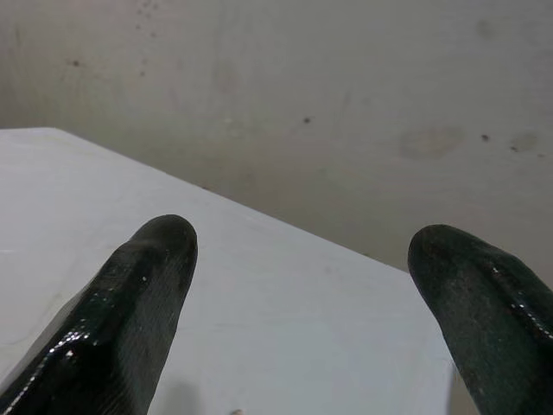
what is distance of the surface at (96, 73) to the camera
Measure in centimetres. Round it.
80 centimetres.
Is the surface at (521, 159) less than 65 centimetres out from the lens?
Yes.
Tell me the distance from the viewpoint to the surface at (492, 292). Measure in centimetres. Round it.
7 centimetres.
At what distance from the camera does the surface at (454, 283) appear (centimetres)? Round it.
8 centimetres.
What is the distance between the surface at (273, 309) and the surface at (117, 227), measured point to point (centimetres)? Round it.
21 centimetres.
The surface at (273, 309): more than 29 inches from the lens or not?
No.
